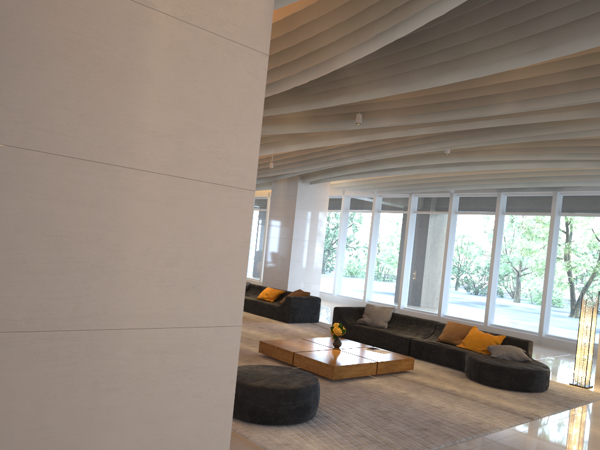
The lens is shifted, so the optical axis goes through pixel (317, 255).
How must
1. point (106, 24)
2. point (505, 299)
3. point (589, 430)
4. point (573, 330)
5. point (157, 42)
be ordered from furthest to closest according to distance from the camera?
point (505, 299) > point (573, 330) > point (589, 430) > point (157, 42) > point (106, 24)

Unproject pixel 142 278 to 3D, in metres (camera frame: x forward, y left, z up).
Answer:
(2.07, 0.70, -0.09)

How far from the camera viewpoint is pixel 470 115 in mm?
6504

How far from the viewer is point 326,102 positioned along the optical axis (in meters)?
6.78

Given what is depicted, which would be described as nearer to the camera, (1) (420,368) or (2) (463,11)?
(2) (463,11)

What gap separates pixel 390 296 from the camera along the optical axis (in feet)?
50.7

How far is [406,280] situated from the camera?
1496 centimetres

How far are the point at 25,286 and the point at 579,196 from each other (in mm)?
12056

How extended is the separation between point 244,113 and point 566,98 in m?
4.65

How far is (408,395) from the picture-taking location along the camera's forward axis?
6229mm

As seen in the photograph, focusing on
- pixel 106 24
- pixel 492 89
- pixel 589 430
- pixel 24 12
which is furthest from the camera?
pixel 492 89

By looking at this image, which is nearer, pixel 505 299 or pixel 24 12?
pixel 24 12

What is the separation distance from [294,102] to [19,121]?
5.65 m

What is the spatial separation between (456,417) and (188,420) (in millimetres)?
3980

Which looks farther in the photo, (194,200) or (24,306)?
(194,200)

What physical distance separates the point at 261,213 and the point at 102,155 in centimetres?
1886

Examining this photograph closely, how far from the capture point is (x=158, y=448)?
2165mm

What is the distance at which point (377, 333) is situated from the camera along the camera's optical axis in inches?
360

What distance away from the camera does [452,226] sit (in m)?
13.9

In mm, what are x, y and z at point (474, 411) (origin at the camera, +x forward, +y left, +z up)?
(5813, -1755, -1752)

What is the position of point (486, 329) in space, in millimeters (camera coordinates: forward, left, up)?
(12825, -4162, -1841)

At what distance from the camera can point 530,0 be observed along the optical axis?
168 inches

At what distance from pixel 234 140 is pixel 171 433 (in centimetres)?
129
